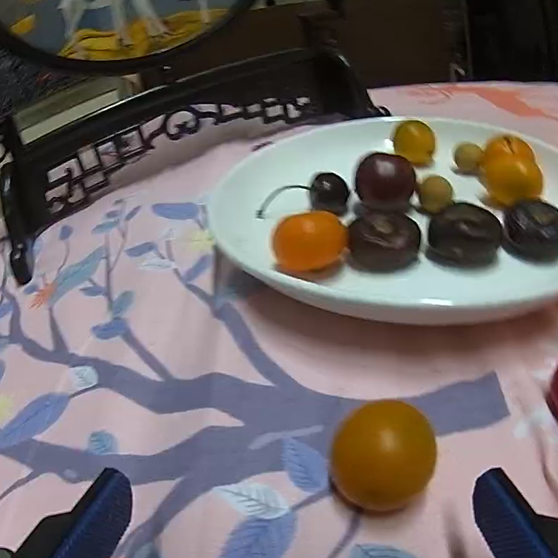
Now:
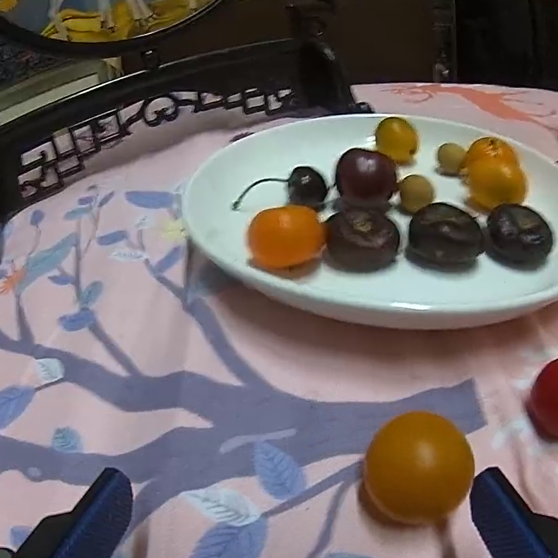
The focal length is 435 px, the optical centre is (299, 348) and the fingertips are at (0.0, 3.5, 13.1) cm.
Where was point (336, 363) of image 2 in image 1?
[362, 360]
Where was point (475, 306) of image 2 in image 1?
[495, 300]
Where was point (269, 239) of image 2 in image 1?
[292, 244]
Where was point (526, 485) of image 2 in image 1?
[548, 474]
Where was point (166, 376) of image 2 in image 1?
[197, 378]
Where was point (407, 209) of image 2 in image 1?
[427, 209]
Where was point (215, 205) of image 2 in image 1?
[240, 213]
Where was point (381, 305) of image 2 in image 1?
[403, 303]
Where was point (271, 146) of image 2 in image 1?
[292, 154]
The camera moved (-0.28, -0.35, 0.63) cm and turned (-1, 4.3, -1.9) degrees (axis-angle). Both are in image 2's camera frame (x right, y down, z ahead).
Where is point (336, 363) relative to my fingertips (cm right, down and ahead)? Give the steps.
Match in image 1: (362, 360)
Lens distortion: small
With the camera's turn undone = (362, 360) rotated by (1, -4.3, 1.9) degrees = (329, 354)
Disparity in y = 354 - 363 = -9 px, too small to triangulate
Depth by eye ≈ 18.7 cm
Right of the camera = (x - centre x) × depth / focal length = (336 - 299) × 18.7 / 435 = 1.6 cm
Down from the camera = (y - centre y) × depth / focal length = (363 - 348) × 18.7 / 435 = 0.6 cm
From the fingertips = (right, down, depth) - fingertips = (1.6, 0.6, 18.7) - (0.0, 3.5, 13.1) = (1.6, -2.9, 5.6) cm
Would closing now pinch that exact spot? no
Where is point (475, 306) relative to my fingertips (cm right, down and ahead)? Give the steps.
Match in image 1: (495, 300)
Lens distortion: too large to triangulate
Depth by eye ≈ 15.2 cm
Right of the camera ≈ 6.5 cm
Down from the camera ≈ -1.6 cm
From the fingertips = (right, down, depth) - fingertips = (6.5, -1.6, 15.2) - (0.0, 3.5, 13.1) = (6.5, -5.1, 2.1) cm
Would closing now pinch that exact spot? no
